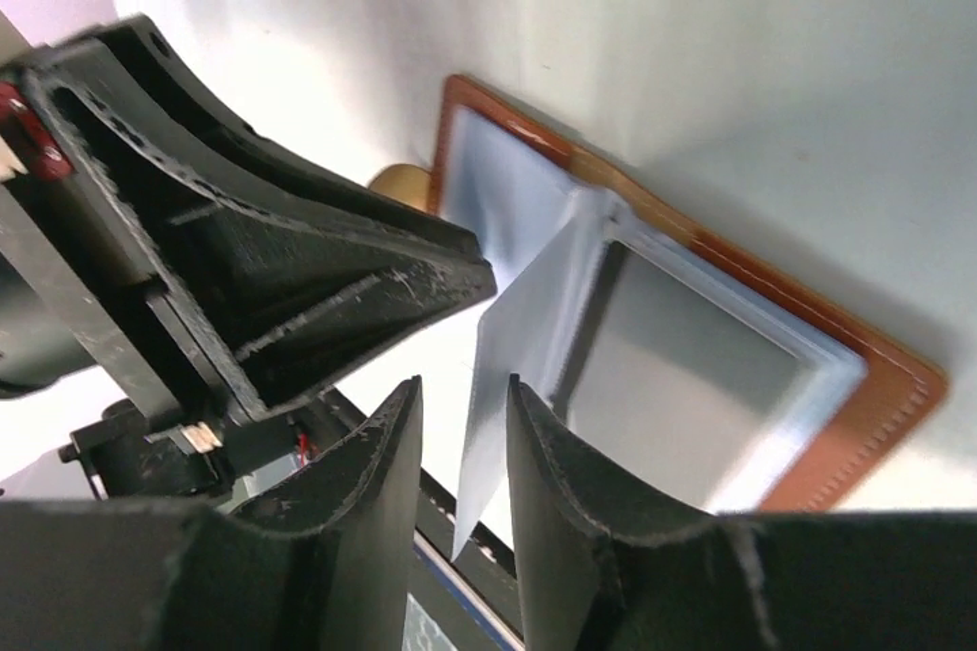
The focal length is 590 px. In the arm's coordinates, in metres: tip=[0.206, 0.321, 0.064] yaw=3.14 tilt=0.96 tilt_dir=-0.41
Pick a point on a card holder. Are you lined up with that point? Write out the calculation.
Card holder: pixel (901, 389)
Spot straight below the gripper: (583, 334)
Offset right in the picture ≈ 0.075 m
Offset up in the picture ≈ 0.023 m, after correcting for the viewing angle (in raw pixels, the point is below the landing spot)
Picture right, in the arm's axes = (cos(yaw), sin(yaw)) = (cos(3.14), sin(3.14)) = (-1.000, 0.002)
Picture up, in the arm's axes = (-sin(yaw), cos(yaw)) = (-0.002, -1.000)
Move = offset right · picture right + offset up · picture up = 0.075 · (-1.000, 0.002) + 0.023 · (-0.002, -1.000) = (-0.075, -0.023) m
New position = tip + move = (0.206, 0.321) + (-0.075, -0.023) = (0.131, 0.298) m
Distance to move = √((-0.075)² + (-0.023)²) = 0.078 m
Lined up (within 0.02 m)? 0.078 ≥ 0.02, so no
